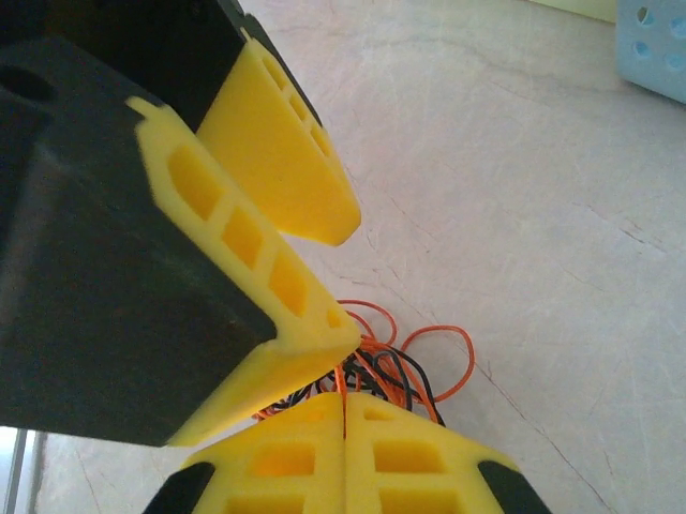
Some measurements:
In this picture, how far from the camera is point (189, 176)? 2.5 in
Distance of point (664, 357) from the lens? 5.6 in
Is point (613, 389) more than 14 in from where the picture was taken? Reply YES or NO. NO
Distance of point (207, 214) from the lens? 2.5 in
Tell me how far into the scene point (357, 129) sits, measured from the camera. 10.8 in
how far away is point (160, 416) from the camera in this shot 2.6 in
